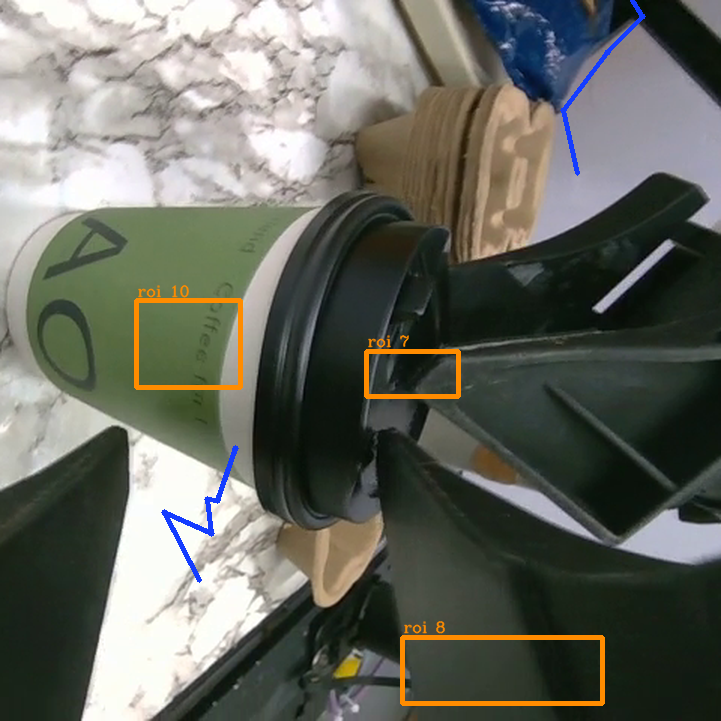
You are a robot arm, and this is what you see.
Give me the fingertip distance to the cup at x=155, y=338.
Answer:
35 mm
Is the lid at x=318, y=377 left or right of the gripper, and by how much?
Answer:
15 mm right
